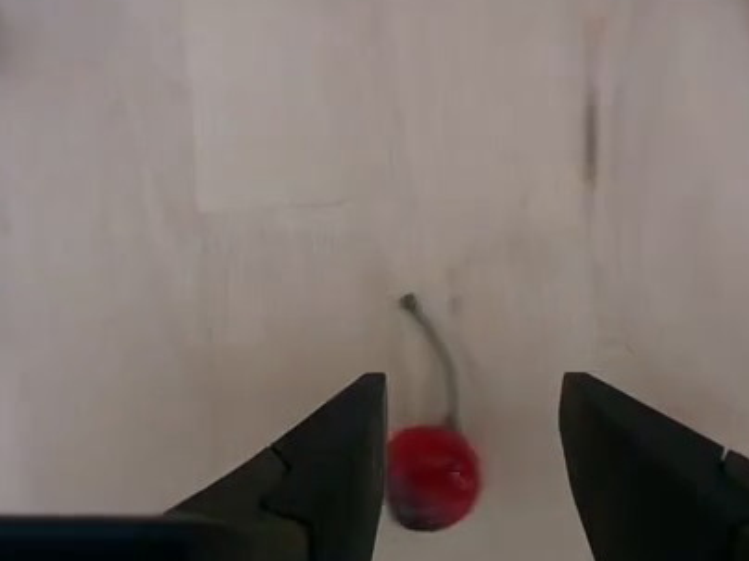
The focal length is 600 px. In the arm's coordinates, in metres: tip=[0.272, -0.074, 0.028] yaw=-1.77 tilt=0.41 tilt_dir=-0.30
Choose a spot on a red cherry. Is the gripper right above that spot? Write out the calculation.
Red cherry: pixel (431, 476)
Where the gripper would land: (439, 381)
Gap right in the image: about -0.003 m
Gap up in the image: about -0.018 m
Image right, in the arm's axes = (cos(yaw), sin(yaw)) = (cos(-1.77), sin(-1.77)) = (-0.198, -0.980)
Image up, in the arm's axes = (-sin(yaw), cos(yaw)) = (0.980, -0.198)
Move = gap right * image right + gap up * image up = -0.003 * (-0.198, -0.980) + (-0.018) * (0.980, -0.198) = (-0.017, 0.007) m
Goal = tip + move = (0.272, -0.074) + (-0.017, 0.007) = (0.255, -0.067) m
Length of the move = sqrt((-0.017)^2 + 0.007^2) = 0.018 m
Lined up (within 0.02 m)? 0.018 < 0.02, so yes
